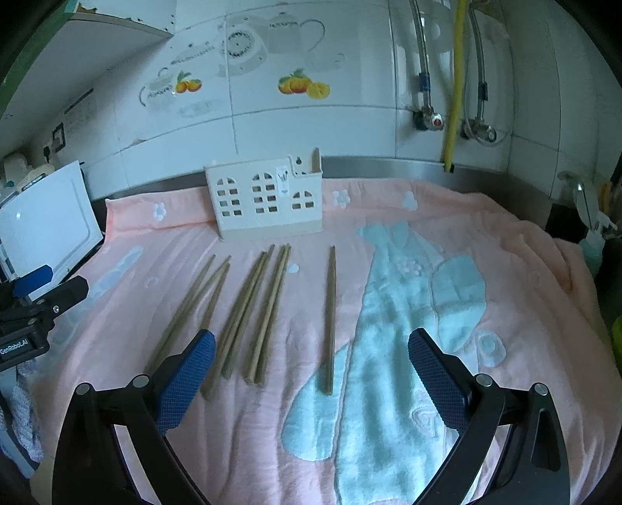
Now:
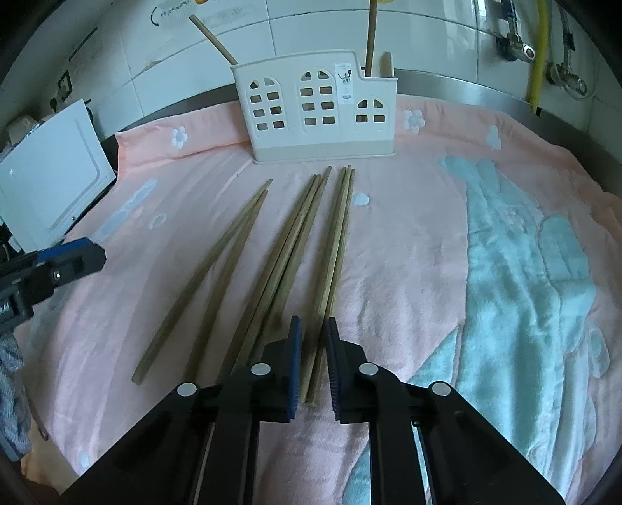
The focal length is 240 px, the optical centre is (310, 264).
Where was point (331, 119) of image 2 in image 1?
[274, 208]
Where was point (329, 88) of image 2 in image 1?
[272, 186]
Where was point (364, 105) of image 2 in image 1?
[298, 196]
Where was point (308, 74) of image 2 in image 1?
[257, 175]
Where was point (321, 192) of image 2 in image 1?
[266, 265]
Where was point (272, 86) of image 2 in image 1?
[232, 184]
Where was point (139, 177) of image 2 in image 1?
[126, 242]
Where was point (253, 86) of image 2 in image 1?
[219, 183]
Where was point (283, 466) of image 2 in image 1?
[245, 421]
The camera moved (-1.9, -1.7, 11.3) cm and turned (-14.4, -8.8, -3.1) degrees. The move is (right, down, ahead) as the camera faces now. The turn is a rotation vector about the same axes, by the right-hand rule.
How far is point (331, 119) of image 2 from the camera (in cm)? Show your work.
In image 1: (274, 208)
Lens distortion: too large to triangulate
Depth by eye ≈ 24.8 cm
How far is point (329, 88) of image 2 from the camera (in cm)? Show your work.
In image 1: (272, 186)
Lens distortion: too large to triangulate
Depth by eye ≈ 21.7 cm
